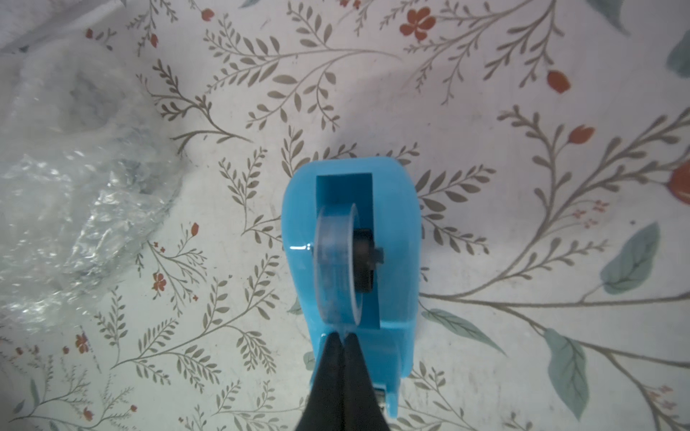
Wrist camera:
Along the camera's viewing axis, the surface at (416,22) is 11.6 cm out.
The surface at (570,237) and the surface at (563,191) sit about 1.9 cm from each other.
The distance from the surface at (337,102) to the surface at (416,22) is 5.1 cm.
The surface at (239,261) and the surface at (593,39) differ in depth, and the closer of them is the surface at (593,39).
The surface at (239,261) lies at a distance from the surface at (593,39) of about 20.3 cm.
